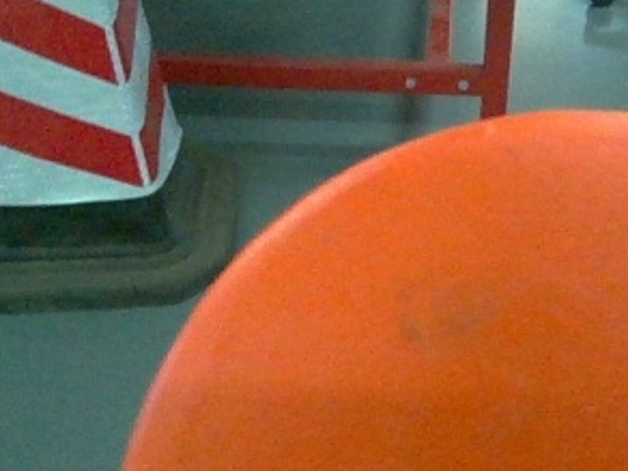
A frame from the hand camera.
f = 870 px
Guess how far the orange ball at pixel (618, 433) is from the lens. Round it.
0.07 m
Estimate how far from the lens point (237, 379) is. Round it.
0.08 m
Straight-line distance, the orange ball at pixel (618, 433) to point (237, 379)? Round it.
0.03 m
